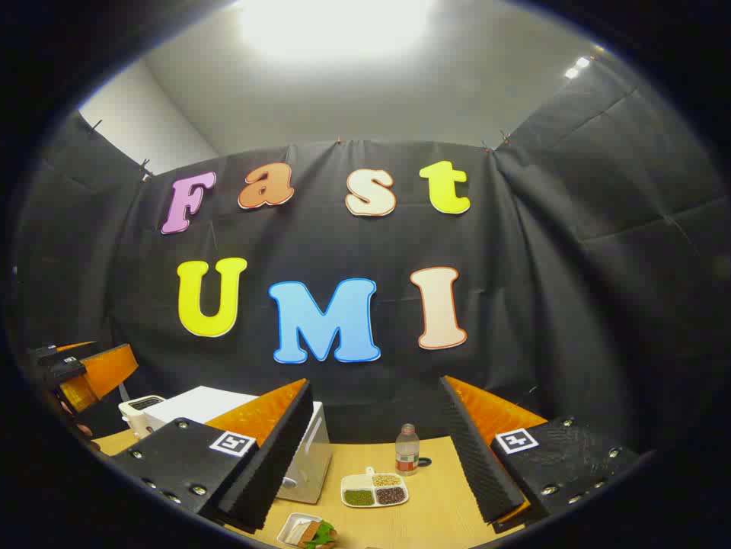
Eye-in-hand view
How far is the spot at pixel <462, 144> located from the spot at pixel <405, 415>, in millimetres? 1361mm
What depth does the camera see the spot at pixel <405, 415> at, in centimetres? 69.5cm
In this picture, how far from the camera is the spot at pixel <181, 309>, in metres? 0.720m
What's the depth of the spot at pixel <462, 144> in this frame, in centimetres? 98.9cm
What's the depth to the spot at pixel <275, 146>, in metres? 0.918m
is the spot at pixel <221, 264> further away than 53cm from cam yes
